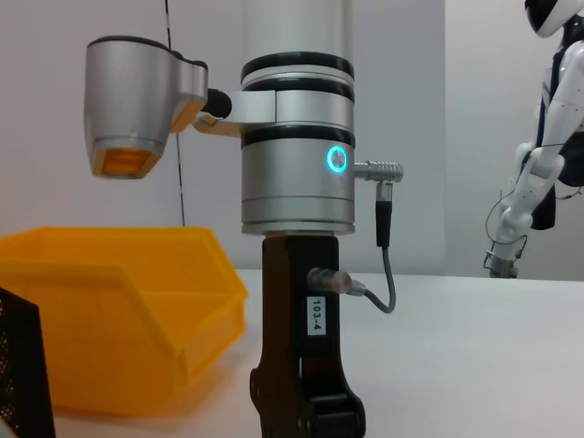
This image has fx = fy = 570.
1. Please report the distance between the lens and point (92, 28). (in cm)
88.3 cm
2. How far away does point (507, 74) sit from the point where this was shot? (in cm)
238.3 cm
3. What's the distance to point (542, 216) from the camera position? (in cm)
199.0 cm
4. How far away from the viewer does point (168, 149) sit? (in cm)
88.3 cm
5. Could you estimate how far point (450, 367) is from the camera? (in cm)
48.8 cm
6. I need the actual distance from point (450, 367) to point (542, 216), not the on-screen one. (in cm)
167.3 cm
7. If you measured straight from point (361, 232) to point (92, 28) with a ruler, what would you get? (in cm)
51.8 cm
